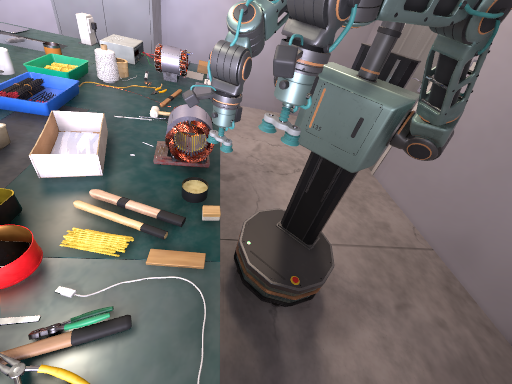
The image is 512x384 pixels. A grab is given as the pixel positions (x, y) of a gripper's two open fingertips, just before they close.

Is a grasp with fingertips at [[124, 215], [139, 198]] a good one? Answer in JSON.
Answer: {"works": true}

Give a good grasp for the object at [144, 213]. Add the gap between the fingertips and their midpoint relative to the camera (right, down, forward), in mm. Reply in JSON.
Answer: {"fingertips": [[130, 215], [141, 202]], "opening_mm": 53, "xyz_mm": [-327, 46, 638]}

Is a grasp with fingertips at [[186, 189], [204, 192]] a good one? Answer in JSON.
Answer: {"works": false, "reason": "too_narrow"}

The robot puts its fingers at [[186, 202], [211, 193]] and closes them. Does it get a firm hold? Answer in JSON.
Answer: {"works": true}

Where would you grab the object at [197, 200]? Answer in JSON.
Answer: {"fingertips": [[180, 189], [209, 192]]}

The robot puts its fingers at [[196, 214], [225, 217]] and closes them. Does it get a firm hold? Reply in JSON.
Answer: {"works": true}

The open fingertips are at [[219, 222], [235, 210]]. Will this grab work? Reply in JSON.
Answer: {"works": false, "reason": "slips"}

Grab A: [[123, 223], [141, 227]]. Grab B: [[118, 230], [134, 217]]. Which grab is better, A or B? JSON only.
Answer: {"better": "B", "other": "too_narrow"}

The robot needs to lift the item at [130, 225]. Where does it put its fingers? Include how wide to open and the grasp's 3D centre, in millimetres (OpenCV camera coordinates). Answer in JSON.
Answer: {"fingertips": [[113, 227], [129, 215]], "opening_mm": 51, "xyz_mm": [-343, 76, 597]}

